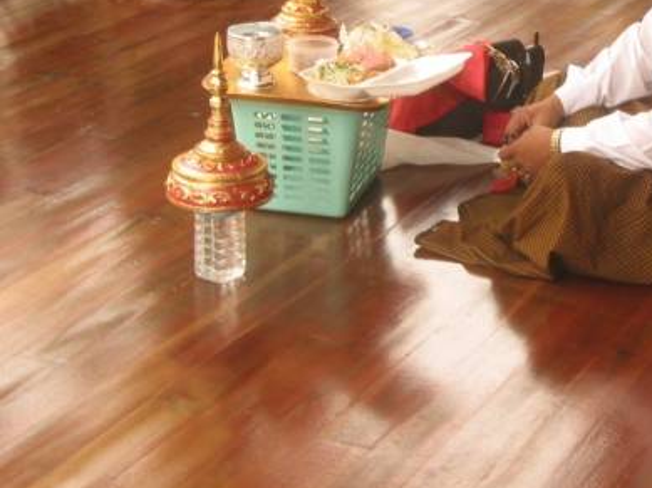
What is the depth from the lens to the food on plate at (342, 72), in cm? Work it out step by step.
Opposite edges: (301, 72), (375, 75)
Actual span across the line of sight ≈ 14.5 cm
Span in pixels = √((375 - 301)² + (75 - 72)²) = 74 px
Focal length ≈ 1860 px
Distance = focal length · actual span / span in pixels = 1860 · 14.5 / 74 = 364.5 cm
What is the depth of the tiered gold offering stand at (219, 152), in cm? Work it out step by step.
Opposite edges: (222, 35), (166, 197)
Actual span across the line of sight ≈ 30.6 cm
Span in pixels = √((222 - 166)² + (197 - 35)²) = 171 px
Distance = focal length · actual span / span in pixels = 1860 · 30.6 / 171 = 332.8 cm
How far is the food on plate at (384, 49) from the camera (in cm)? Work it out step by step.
Opposite edges: (339, 46), (420, 46)
Actual span across the line of sight ≈ 16.4 cm
Span in pixels = 420 - 339 = 81 px
Distance = focal length · actual span / span in pixels = 1860 · 16.4 / 81 = 376.6 cm
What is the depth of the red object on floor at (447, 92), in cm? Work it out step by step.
Opposite edges: (389, 126), (488, 52)
Actual span across the line of sight ≈ 27.5 cm
Span in pixels = √((488 - 389)² + (126 - 52)²) = 124 px
Distance = focal length · actual span / span in pixels = 1860 · 27.5 / 124 = 412.5 cm
